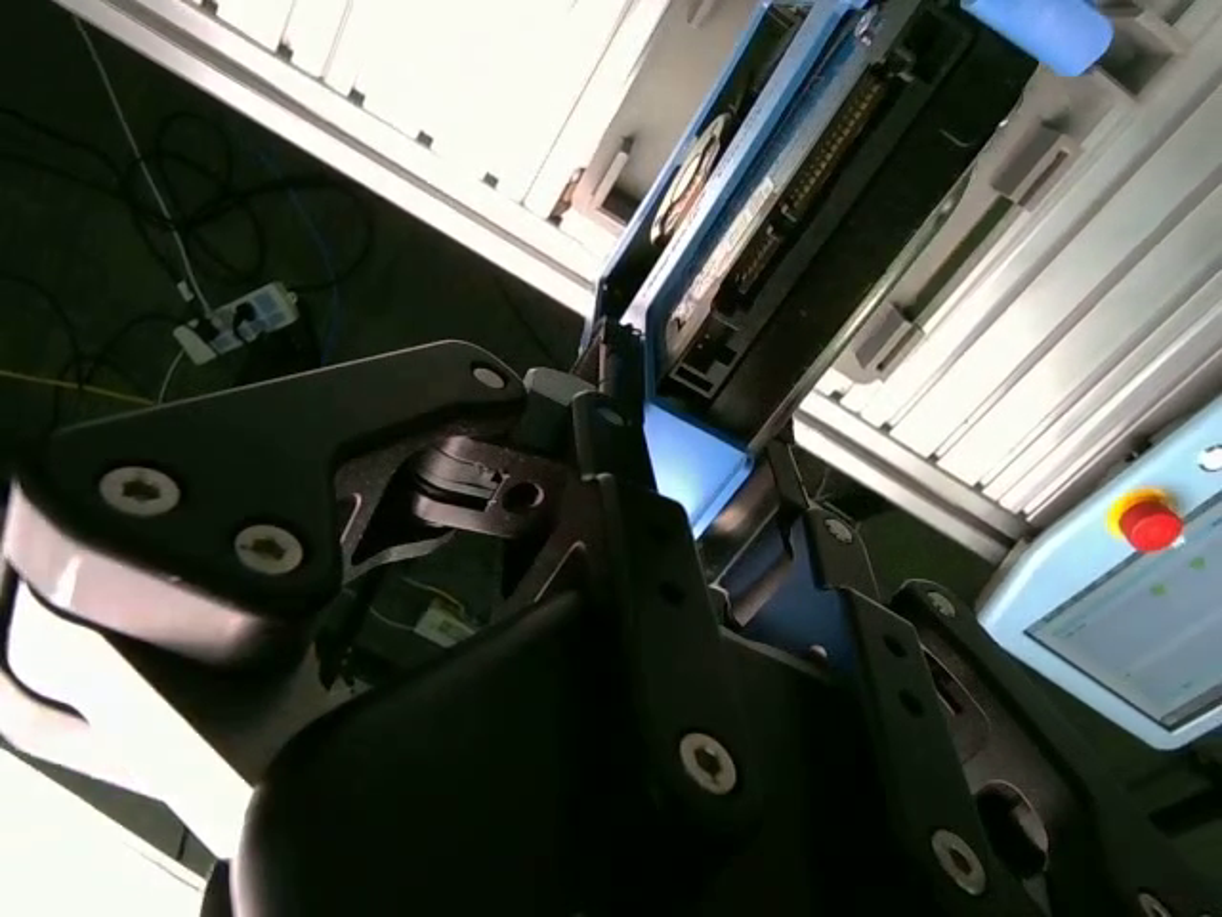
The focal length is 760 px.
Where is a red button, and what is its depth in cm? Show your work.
Pixel: (1152, 526)
Edge pixels: (1140, 502), (1163, 548)
Apparent size = √((1163 − 1140)² + (548 − 502)²) = 51 px
Actual size ≈ 3.0 cm
Depth = focal length × actual size / apparent size = 760 × 3.0 / 51 = 44.7 cm
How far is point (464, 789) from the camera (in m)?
0.062
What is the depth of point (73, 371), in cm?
138.1
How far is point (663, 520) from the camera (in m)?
0.096
